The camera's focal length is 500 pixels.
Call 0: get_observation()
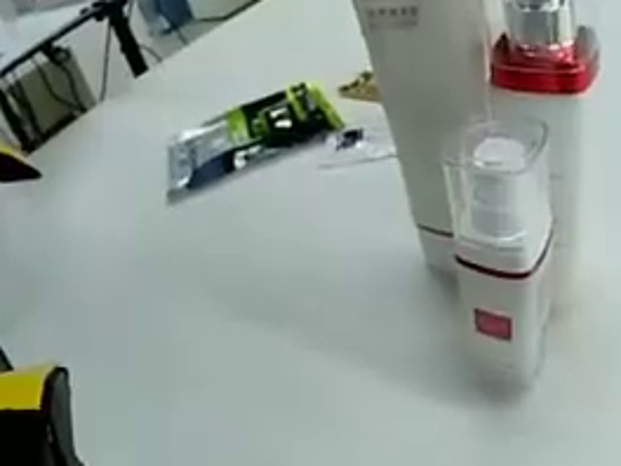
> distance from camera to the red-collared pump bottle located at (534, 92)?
14.8 centimeters.
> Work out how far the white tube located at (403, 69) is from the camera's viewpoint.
18.8 centimeters.
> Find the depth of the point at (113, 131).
57.3 centimeters.
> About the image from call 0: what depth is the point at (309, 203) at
34.6 centimeters.
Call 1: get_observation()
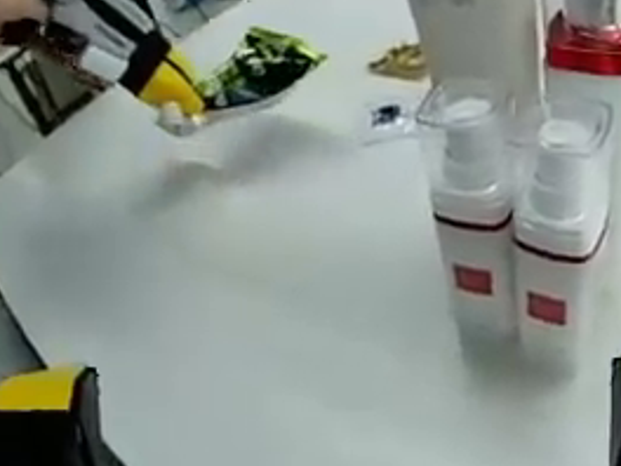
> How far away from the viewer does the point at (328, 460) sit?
20.3 centimeters.
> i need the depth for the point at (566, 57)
14.1 centimeters.
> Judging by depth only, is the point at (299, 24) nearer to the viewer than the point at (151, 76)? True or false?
False.
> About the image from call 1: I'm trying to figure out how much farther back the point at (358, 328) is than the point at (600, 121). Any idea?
13.2 centimeters.
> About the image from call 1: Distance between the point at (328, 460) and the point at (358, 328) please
7.2 centimeters.
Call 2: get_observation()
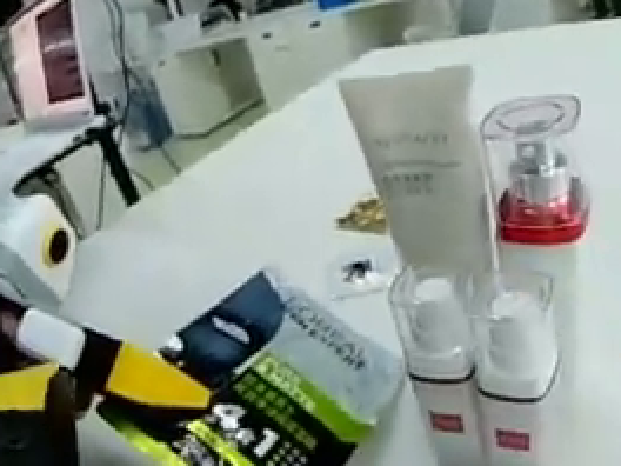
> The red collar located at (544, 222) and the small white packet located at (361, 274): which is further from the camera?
The small white packet.
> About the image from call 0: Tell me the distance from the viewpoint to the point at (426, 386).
21.6 centimeters.
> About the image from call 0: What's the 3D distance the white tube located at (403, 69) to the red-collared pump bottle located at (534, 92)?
5.8 centimeters.
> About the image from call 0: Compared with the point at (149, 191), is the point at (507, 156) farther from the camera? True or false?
False.
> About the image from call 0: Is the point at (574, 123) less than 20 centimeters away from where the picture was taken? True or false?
True.
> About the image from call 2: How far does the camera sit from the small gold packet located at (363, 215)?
50.3 centimeters.
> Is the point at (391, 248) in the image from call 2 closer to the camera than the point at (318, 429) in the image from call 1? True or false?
False.
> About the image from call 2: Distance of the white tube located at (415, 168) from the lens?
20.8 centimeters.
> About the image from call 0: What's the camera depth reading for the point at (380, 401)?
22.0 centimeters.
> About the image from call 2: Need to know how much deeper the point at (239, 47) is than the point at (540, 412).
359.6 centimeters.
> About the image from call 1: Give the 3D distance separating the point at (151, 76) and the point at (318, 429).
25.6 centimeters.
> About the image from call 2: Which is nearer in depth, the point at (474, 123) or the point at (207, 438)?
The point at (474, 123).
